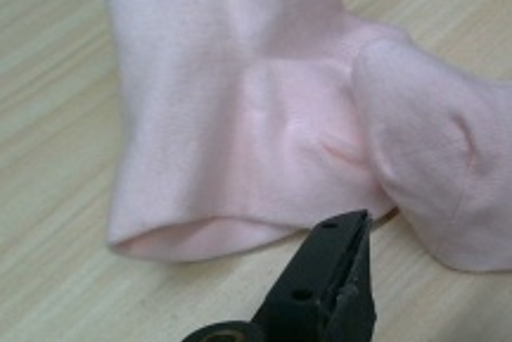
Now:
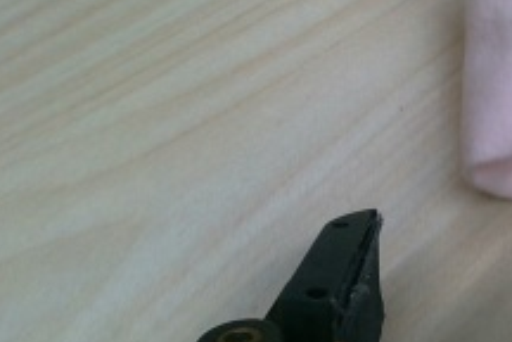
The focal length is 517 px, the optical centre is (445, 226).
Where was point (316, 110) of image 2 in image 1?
[30, 201]
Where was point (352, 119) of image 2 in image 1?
[60, 205]
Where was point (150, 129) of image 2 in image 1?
out of view
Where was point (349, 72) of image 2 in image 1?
[64, 163]
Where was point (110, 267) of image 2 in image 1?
out of view
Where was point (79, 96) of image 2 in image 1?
out of view
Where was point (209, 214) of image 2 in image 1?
out of view
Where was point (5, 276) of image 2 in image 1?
out of view
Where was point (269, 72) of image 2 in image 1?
out of view
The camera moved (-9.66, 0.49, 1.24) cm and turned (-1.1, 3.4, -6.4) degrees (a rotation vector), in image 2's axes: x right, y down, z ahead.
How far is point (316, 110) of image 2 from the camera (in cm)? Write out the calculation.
In image 1: (30, 201)
Lens distortion: too large to triangulate
Depth ≈ 13.0 cm
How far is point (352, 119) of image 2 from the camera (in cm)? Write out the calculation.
In image 1: (60, 205)
Lens distortion: too large to triangulate
Depth ≈ 13.0 cm
